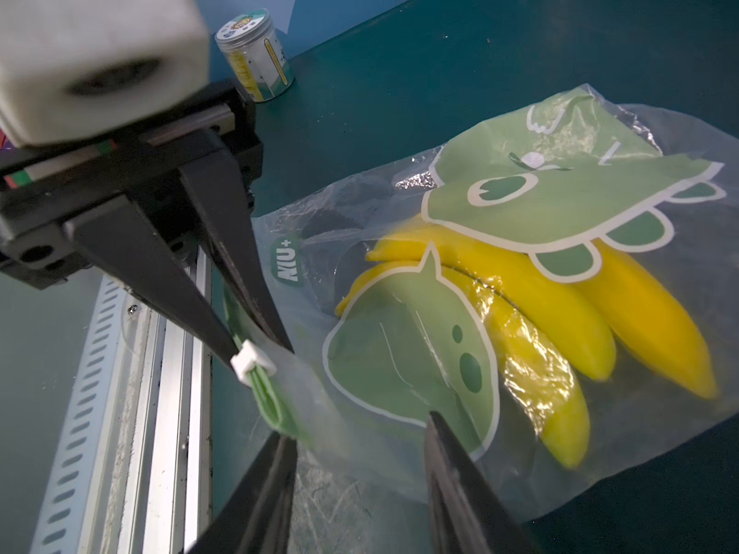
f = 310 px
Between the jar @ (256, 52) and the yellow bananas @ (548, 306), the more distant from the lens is the jar.
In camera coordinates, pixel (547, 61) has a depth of 0.37m.
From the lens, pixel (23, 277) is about 0.10m away.
